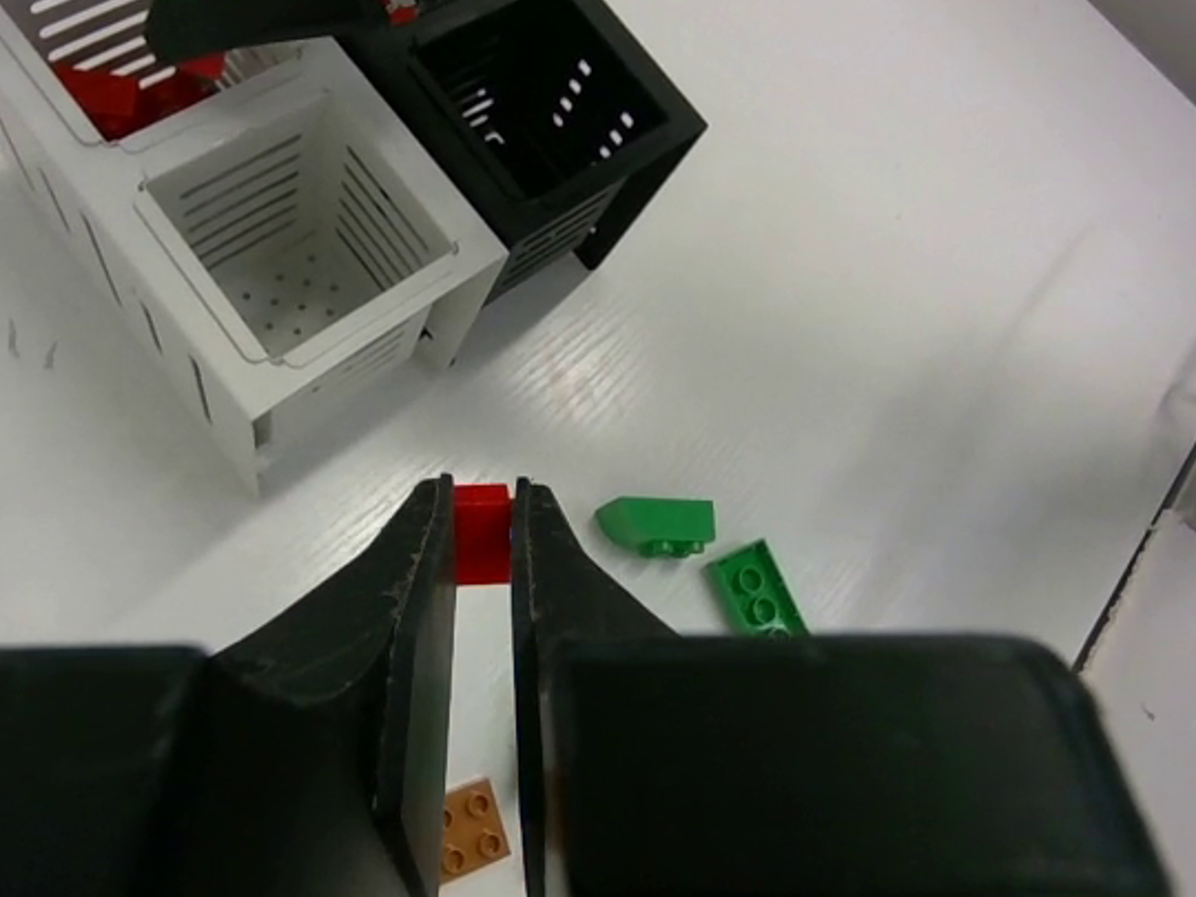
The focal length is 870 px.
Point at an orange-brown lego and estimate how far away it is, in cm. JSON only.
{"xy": [475, 836], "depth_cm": 35.5}
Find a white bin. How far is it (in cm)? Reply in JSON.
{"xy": [273, 233], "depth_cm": 37.5}
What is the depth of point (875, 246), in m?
0.53
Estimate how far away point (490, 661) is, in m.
0.39
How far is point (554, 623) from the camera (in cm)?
8.5
